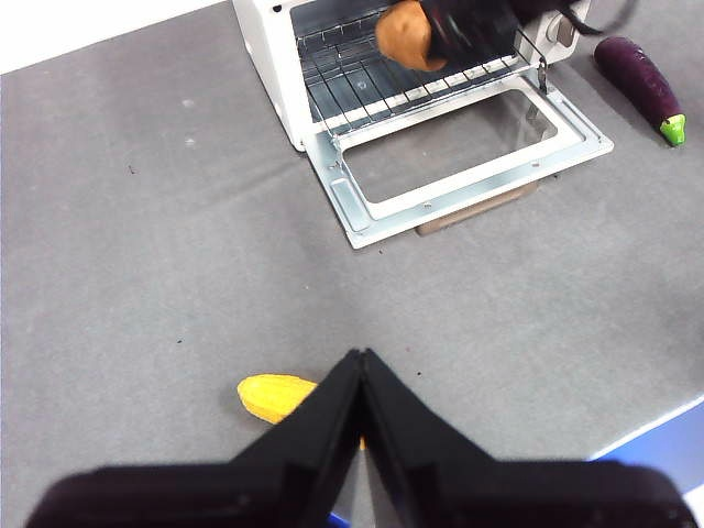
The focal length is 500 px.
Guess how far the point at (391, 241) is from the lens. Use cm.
52.8

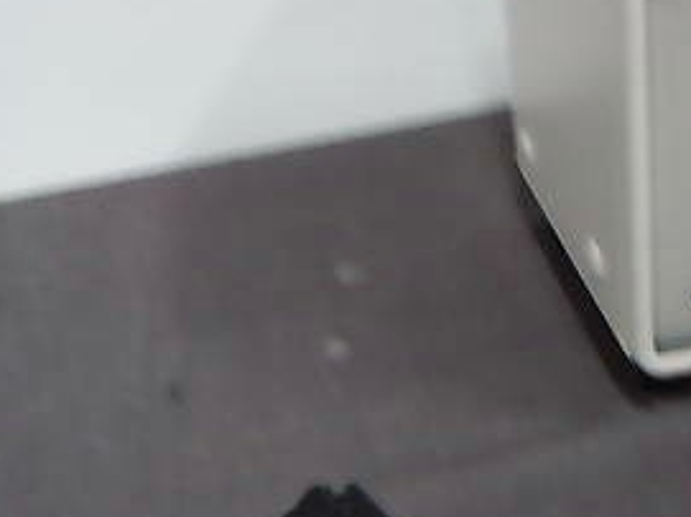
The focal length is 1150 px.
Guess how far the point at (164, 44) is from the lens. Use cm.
74.2

